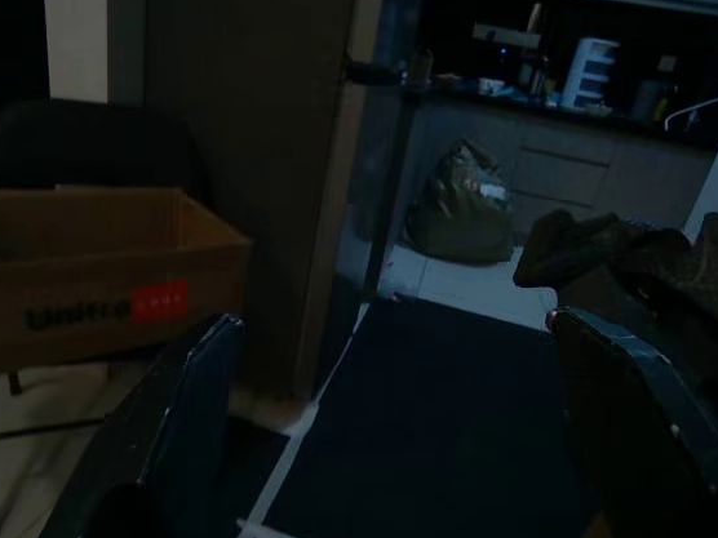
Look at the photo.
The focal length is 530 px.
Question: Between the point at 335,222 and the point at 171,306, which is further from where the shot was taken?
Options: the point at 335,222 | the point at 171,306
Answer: the point at 335,222

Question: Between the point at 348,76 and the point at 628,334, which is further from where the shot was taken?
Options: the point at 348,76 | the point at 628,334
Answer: the point at 348,76

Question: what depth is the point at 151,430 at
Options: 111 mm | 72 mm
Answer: 72 mm

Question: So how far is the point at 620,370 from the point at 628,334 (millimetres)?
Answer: 8 mm

